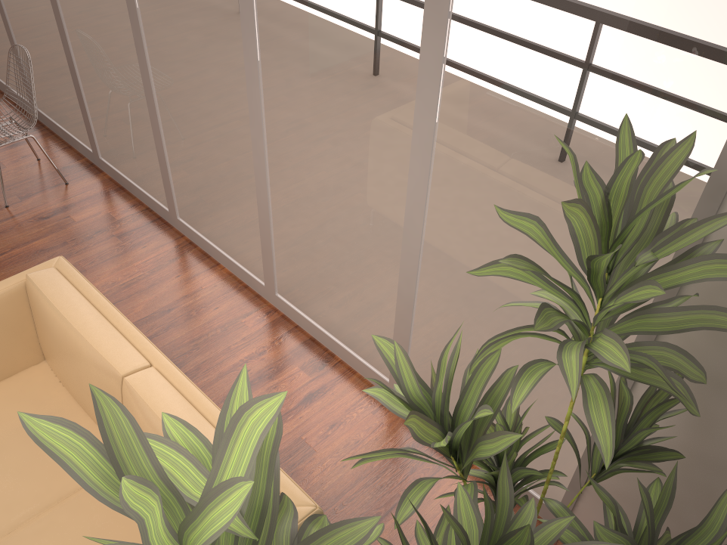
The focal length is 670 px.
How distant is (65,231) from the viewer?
4.48 meters

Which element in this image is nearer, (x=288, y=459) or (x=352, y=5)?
(x=352, y=5)

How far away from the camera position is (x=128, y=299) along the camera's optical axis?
398 centimetres

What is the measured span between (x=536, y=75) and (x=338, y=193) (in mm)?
1178

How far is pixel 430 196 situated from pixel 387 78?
0.46 metres

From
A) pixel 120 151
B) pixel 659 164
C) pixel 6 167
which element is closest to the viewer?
pixel 659 164

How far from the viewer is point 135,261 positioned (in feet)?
14.0

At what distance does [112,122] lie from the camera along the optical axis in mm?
4529

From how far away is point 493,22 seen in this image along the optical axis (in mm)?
2074

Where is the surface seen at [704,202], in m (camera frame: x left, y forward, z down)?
(-0.91, 1.81, -0.18)

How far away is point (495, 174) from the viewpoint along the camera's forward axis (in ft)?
7.58

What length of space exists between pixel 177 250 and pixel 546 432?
271 cm

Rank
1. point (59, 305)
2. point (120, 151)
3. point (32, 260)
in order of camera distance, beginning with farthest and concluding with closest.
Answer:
point (120, 151) → point (32, 260) → point (59, 305)

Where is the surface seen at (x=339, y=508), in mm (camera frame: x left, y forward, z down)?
(109, 2952, 1072)

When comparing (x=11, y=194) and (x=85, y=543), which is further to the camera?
(x=11, y=194)

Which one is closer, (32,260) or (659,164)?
(659,164)

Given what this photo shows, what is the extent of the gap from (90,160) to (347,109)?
3.19 meters

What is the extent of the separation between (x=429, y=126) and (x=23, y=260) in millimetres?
3029

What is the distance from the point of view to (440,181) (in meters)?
2.51

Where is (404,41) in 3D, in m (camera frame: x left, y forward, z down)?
(-0.14, 2.36, -0.78)

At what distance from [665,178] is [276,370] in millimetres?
2489

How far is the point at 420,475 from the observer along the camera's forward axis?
3105mm

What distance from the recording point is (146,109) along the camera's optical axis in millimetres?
4058
